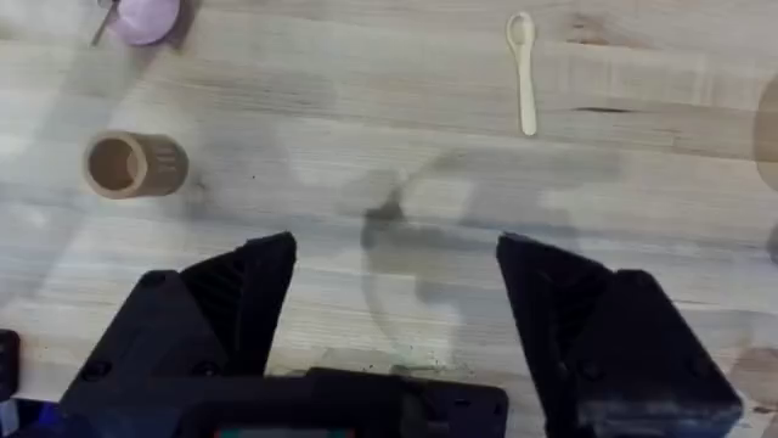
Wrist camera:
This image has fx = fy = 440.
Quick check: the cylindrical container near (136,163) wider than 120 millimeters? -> no
